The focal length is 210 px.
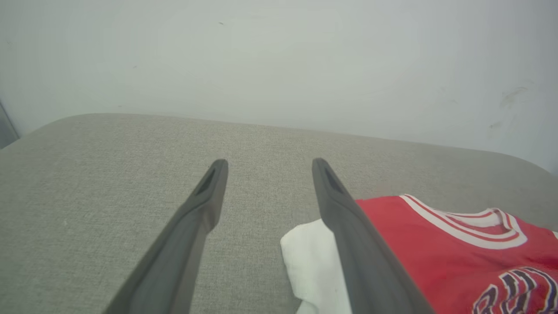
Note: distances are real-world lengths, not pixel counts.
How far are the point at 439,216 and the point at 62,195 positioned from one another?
420mm

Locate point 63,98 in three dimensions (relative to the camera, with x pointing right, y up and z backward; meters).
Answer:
(-0.560, 0.134, -0.529)

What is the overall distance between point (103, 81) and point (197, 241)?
2.077ft

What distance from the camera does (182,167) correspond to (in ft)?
0.911

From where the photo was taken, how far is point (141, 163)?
0.905 ft

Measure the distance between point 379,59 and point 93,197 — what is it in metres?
0.605

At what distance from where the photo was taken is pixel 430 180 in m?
0.329

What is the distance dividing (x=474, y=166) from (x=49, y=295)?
609 millimetres

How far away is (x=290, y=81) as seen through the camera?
21.17 inches

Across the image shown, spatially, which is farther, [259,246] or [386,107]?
[386,107]

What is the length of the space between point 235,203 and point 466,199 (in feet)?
1.079

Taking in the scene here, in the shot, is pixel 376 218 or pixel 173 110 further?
pixel 173 110

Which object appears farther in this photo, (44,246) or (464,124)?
(464,124)

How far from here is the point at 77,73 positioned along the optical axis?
49.8cm

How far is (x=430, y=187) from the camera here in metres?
0.313

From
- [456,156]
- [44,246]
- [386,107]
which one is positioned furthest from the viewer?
[386,107]

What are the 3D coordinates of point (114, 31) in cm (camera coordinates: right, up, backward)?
(-36.4, 26.4, -45.6)

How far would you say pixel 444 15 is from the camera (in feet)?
1.562

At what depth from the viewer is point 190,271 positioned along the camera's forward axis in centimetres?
6.3

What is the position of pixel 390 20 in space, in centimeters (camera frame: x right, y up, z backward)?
(25.7, 29.7, -47.6)

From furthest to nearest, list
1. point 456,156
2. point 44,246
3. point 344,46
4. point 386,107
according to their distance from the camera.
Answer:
point 386,107 → point 344,46 → point 456,156 → point 44,246

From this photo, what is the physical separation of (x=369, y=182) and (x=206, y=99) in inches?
17.27

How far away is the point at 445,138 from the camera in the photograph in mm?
658
